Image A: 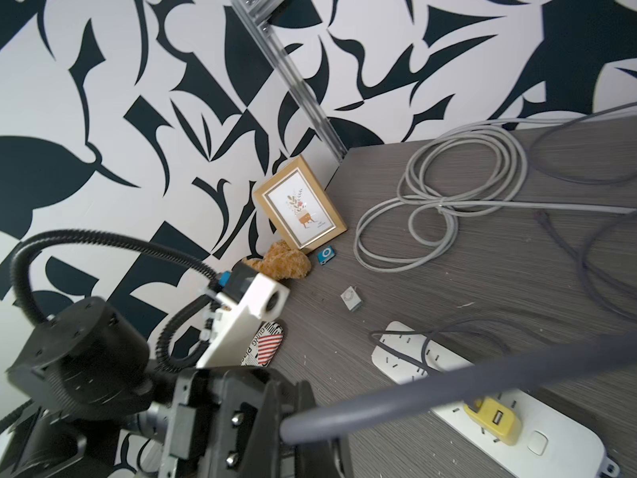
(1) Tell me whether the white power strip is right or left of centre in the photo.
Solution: Right.
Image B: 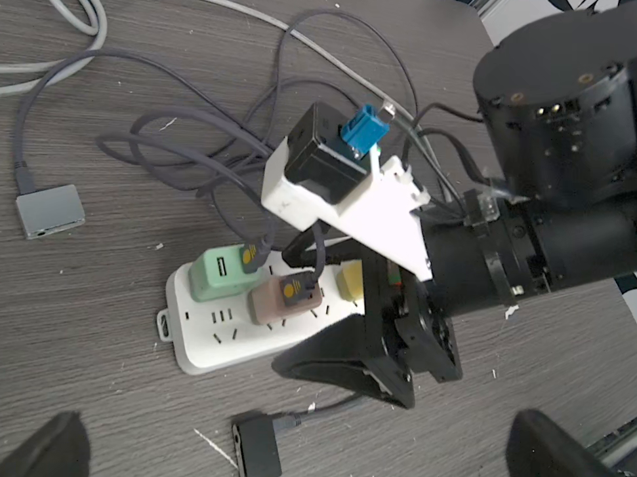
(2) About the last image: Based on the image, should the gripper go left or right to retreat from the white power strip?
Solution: Right.
